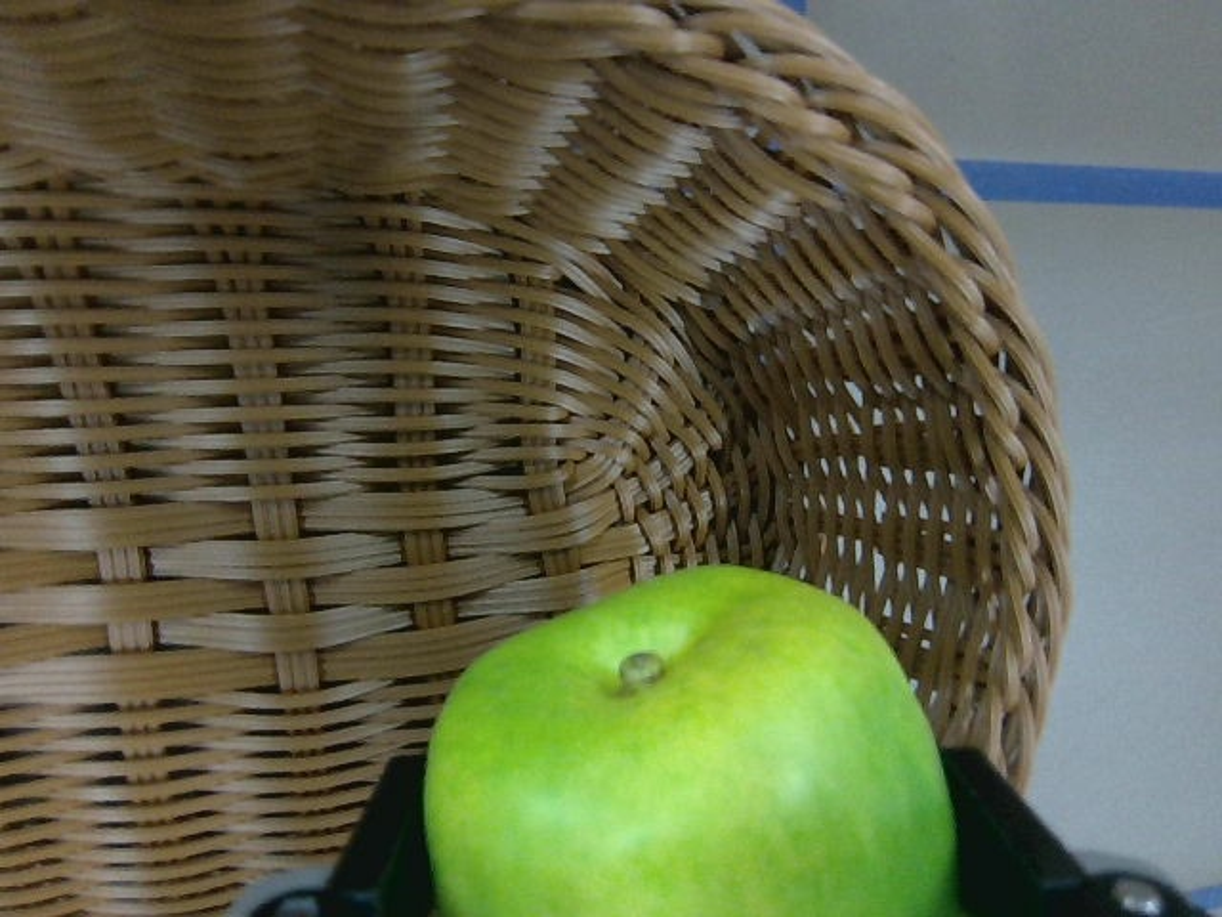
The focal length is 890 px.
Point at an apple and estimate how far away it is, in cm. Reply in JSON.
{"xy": [707, 744], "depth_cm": 12.0}
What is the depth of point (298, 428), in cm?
19.2
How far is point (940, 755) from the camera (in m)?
0.140
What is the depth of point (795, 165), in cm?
15.7
